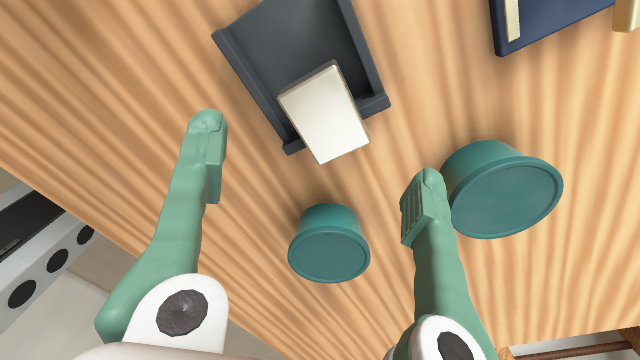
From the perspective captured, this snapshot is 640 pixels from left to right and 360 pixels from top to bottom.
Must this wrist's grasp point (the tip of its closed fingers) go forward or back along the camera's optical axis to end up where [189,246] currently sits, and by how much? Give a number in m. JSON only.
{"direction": "back", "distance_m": 0.070}

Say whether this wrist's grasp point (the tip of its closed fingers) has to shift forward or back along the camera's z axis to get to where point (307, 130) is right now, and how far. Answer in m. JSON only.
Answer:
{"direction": "forward", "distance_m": 0.078}

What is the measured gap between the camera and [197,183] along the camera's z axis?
8.4 centimetres

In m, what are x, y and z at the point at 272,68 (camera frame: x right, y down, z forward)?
(-0.044, -0.104, 0.228)

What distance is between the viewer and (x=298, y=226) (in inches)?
12.73

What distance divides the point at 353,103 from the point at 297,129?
5.2 cm

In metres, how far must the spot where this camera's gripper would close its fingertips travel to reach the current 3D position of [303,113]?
0.084

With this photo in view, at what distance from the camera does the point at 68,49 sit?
0.230 m

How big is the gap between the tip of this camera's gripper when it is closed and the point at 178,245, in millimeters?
85

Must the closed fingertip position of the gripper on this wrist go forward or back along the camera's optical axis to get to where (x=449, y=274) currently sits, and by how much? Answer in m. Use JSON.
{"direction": "back", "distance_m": 0.052}

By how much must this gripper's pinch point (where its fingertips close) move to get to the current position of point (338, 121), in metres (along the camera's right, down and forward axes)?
(0.015, -0.040, 0.072)

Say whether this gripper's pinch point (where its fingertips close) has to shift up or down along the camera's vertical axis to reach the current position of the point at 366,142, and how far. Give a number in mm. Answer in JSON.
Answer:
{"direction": "up", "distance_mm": 24}

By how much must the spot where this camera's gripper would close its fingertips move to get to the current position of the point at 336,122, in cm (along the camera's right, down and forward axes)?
(1.3, -3.9, 7.3)

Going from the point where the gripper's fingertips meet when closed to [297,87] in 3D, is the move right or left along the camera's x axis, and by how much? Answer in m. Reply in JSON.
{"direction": "left", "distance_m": 0.019}

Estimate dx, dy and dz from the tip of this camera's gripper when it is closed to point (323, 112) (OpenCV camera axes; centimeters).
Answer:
(0.2, -4.6, 6.8)

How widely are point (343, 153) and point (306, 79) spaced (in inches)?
2.83

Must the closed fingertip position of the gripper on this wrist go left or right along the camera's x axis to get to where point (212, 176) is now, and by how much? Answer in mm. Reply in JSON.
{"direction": "left", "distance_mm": 43}

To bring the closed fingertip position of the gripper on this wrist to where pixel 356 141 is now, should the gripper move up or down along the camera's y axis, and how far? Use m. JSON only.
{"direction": "up", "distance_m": 0.024}

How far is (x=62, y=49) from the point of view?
0.754ft

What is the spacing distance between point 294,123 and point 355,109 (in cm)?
5.3
